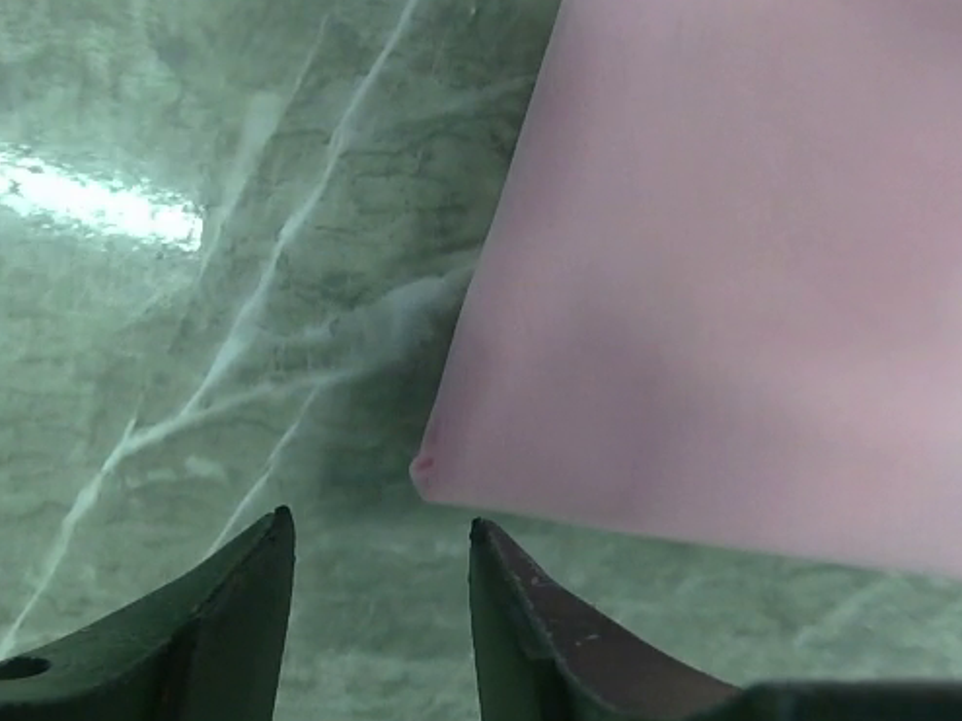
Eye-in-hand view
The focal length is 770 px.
quick check: the pink fabric at (748,330) left or right of the tool tip
Answer:
Right
How far does the pink fabric at (748,330) lie from the point of view of this shot (millimetres)?
Answer:
Roughly 150 millimeters
